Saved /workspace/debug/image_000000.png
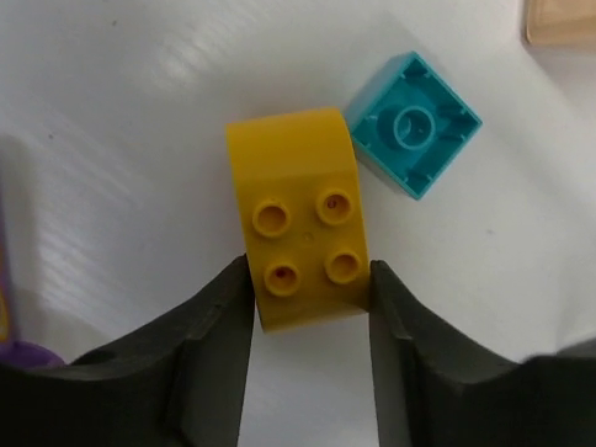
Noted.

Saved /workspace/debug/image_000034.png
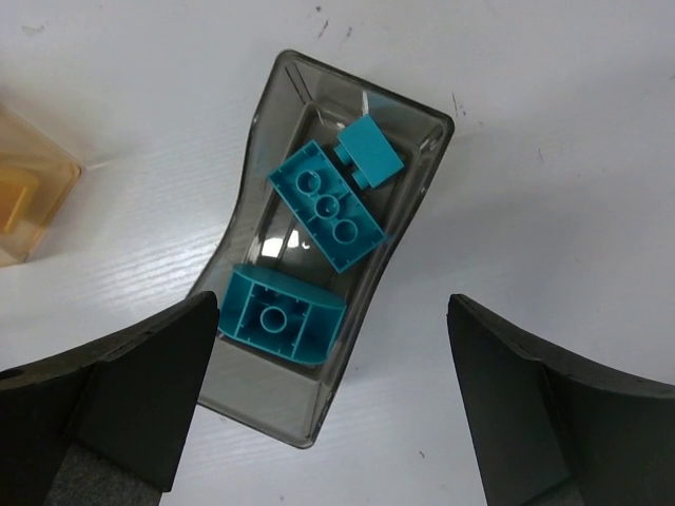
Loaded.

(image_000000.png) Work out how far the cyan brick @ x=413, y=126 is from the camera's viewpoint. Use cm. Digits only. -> 14.3
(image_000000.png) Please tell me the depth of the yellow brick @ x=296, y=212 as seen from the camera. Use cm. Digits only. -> 12.4
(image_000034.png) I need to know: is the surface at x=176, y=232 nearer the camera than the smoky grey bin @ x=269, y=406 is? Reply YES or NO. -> NO
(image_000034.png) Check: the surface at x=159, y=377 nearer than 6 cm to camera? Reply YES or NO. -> NO
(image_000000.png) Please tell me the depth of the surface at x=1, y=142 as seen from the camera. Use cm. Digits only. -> 14.3
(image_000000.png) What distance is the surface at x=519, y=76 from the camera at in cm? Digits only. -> 16.5
